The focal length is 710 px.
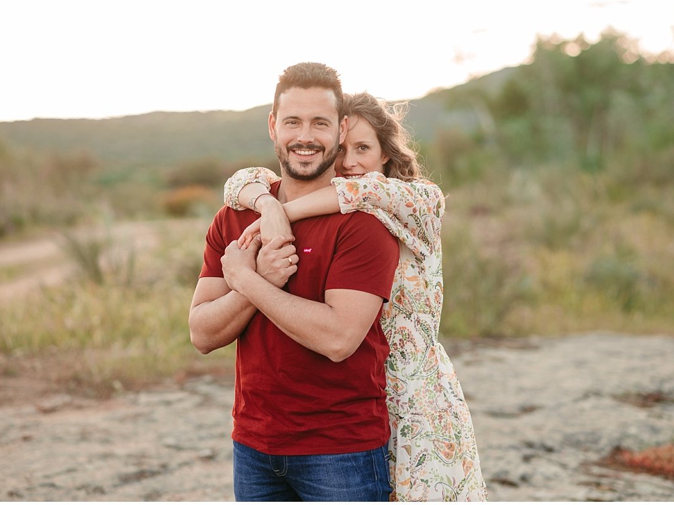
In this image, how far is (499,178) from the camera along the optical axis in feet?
63.1

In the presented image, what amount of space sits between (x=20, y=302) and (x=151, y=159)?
1624 inches

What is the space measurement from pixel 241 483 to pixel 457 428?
2.36ft

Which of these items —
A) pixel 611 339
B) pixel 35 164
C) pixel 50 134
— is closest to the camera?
pixel 611 339

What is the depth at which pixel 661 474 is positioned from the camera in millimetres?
4679

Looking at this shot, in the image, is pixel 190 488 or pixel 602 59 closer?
pixel 190 488

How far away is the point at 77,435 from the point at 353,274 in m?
4.06

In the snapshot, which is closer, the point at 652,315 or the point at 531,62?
the point at 652,315

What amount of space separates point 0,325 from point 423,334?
6654mm

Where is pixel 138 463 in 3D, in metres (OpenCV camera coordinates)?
(-1.37, 1.46, 4.90)

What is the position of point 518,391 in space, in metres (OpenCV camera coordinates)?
(1.69, 1.30, 6.61)

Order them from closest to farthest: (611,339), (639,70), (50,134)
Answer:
(611,339) < (639,70) < (50,134)

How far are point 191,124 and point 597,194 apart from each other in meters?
41.0

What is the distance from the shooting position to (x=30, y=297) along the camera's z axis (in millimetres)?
8740

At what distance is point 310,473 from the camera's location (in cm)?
212

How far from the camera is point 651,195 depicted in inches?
620

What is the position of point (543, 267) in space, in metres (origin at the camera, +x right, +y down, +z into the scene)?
(3.35, 0.24, 11.51)

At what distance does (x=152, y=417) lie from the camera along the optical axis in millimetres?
5808

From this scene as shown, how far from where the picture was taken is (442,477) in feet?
7.43

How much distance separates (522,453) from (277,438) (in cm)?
341

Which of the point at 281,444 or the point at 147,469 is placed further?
the point at 147,469

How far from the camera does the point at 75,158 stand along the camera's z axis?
1355 inches

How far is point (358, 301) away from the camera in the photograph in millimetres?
2059
